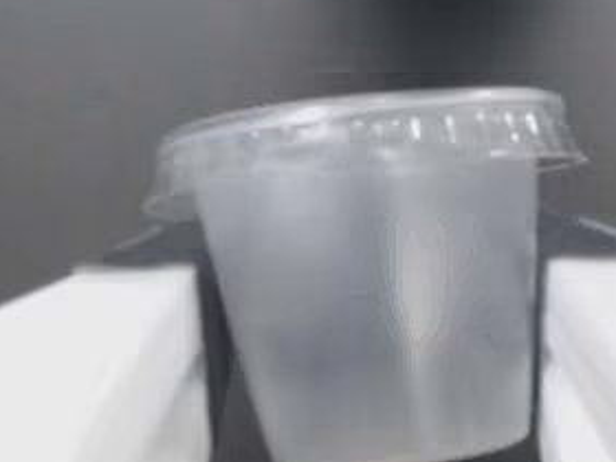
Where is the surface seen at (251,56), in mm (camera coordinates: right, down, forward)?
(-16, -49, 390)

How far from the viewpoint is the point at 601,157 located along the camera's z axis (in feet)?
1.201

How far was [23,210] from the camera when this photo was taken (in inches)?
13.59

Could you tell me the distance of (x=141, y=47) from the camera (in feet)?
1.282

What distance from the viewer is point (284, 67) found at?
0.386m

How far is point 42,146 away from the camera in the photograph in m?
0.362

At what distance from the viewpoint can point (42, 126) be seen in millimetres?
367

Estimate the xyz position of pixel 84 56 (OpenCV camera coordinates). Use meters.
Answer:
(-0.061, -0.048, 0.387)

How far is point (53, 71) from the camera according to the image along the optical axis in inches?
15.05

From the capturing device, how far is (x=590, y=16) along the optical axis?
0.406 m

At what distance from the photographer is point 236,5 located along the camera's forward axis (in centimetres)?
40.4
